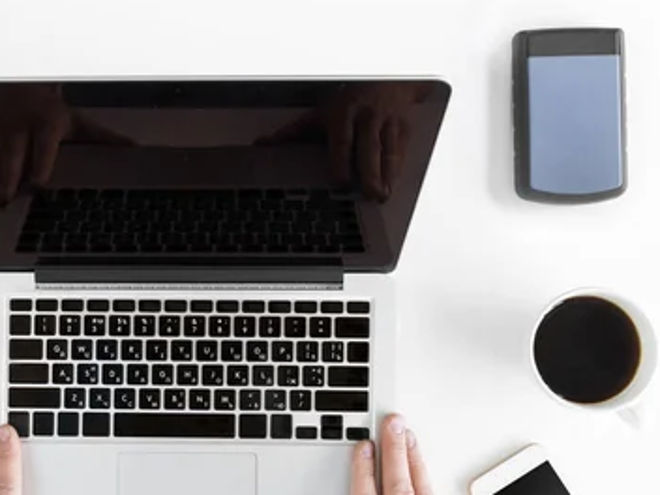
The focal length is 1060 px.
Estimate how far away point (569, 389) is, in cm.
77.9
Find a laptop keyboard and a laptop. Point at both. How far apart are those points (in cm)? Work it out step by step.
Laptop keyboard: at (188, 370), depth ≈ 79.5 cm
Laptop: at (188, 300), depth ≈ 79.6 cm
Difference across the image ≈ 5.2 cm
Depth difference = 79.6 − 79.5 = 0.1 cm
Total distance = √(difference across the image² + depth difference²) = √(5.2² + 0.1²) = 5.2 cm
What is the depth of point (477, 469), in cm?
81.4
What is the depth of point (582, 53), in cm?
78.0
